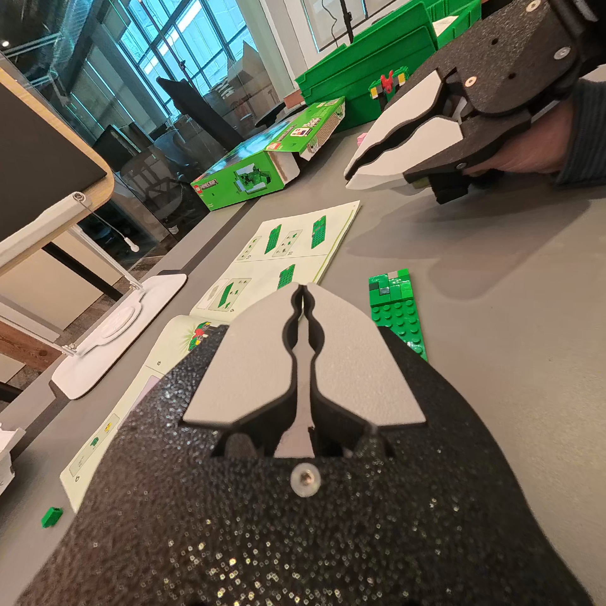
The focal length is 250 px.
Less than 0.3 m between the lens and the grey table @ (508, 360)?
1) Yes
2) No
1) Yes
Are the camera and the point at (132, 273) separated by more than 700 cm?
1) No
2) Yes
1) No
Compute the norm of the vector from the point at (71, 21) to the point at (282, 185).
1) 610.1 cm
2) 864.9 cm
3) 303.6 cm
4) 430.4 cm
1) 610.1 cm
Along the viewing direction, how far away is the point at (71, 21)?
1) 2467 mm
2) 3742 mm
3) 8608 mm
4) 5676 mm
2) 3742 mm
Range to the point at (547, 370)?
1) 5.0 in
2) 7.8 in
1) 5.0 in
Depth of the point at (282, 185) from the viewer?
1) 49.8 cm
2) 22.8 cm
1) 49.8 cm
